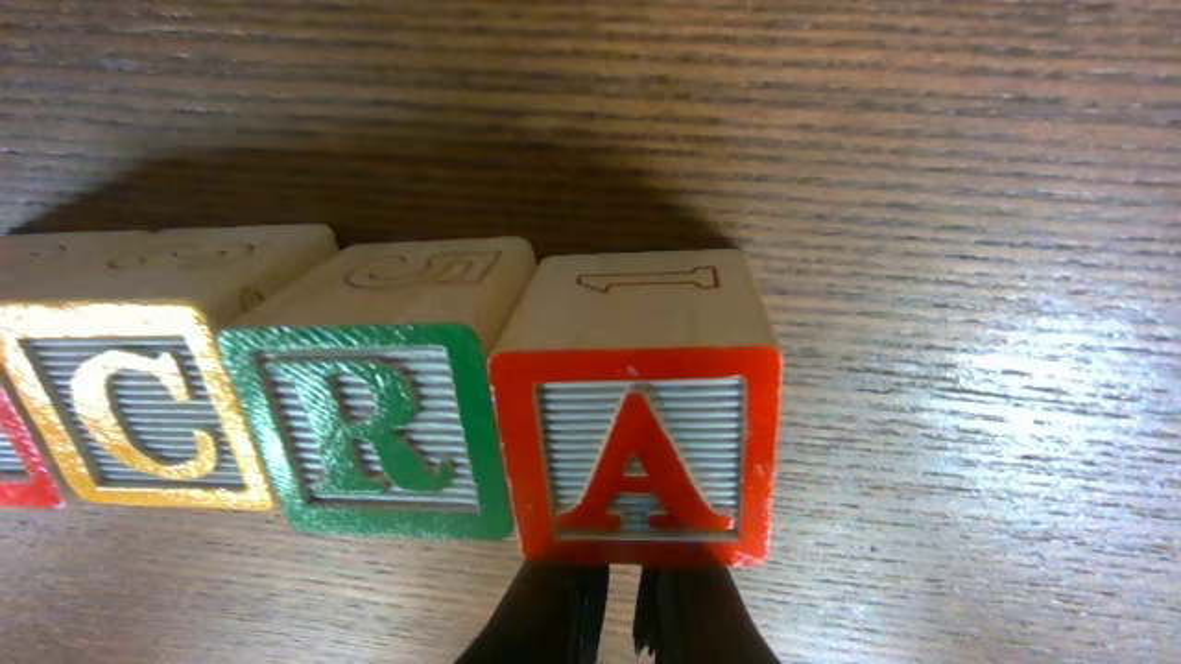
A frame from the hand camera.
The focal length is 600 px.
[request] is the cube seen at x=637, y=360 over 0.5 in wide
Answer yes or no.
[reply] Yes
